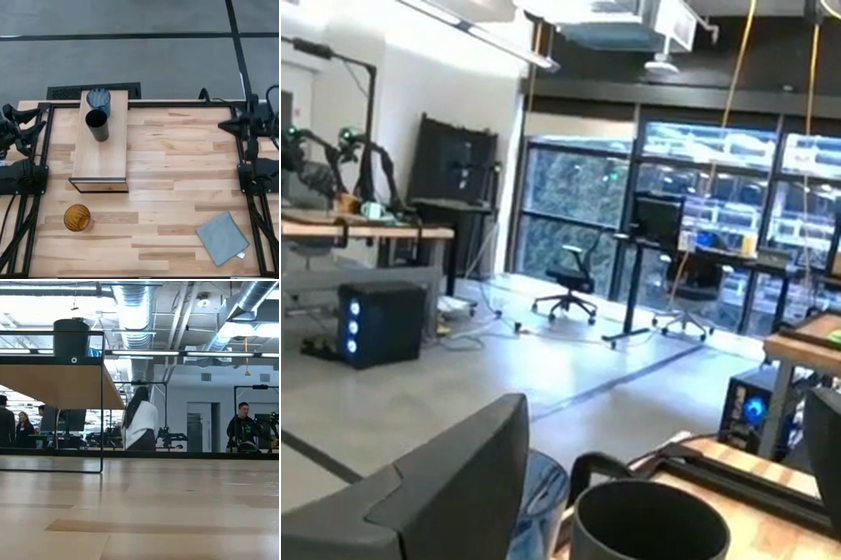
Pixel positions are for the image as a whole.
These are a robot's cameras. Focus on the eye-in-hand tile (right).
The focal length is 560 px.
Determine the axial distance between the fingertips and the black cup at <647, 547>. About 15.0 cm along the axis.
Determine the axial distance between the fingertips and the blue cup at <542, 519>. About 14.7 cm along the axis.
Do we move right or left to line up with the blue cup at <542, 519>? From what I can see, left.
